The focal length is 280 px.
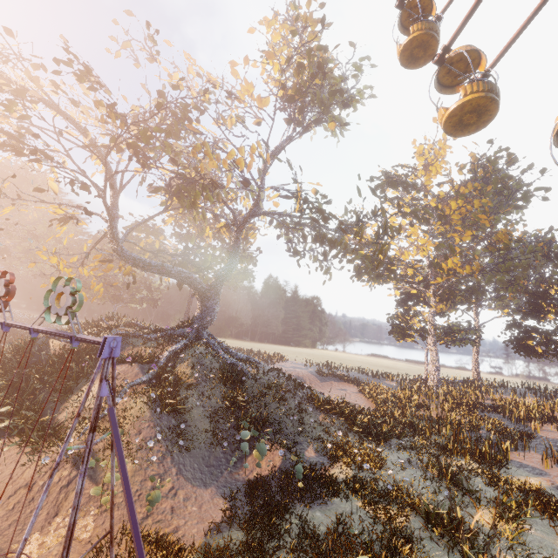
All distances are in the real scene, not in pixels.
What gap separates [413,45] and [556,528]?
20360mm

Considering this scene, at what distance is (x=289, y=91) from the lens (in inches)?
1014

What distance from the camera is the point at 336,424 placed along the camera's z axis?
18031 mm

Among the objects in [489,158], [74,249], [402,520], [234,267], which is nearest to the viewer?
[402,520]

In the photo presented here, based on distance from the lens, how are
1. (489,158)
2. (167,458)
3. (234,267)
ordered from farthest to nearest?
(489,158)
(234,267)
(167,458)

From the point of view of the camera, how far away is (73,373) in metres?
15.5

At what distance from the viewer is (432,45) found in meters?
12.1

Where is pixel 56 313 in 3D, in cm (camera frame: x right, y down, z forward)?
(-512, 79, 642)

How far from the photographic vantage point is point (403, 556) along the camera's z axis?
867 centimetres

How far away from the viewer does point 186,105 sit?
2097 centimetres

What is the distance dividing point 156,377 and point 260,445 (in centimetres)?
801

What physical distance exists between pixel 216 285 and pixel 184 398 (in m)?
9.74

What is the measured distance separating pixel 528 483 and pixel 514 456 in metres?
3.36

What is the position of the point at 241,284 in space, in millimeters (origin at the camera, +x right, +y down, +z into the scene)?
(-6964, 1065, 52438)

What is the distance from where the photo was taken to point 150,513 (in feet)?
33.1

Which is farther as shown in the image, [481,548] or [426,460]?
[426,460]

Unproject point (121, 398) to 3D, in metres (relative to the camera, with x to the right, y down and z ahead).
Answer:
(-7.91, 5.98, 14.02)

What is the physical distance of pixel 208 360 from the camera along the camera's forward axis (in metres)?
19.4

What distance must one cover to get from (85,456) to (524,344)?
35306 millimetres

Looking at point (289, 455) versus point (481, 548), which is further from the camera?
point (289, 455)

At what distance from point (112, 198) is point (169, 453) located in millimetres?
20333

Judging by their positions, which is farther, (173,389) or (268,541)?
(173,389)

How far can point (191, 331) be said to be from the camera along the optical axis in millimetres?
22297
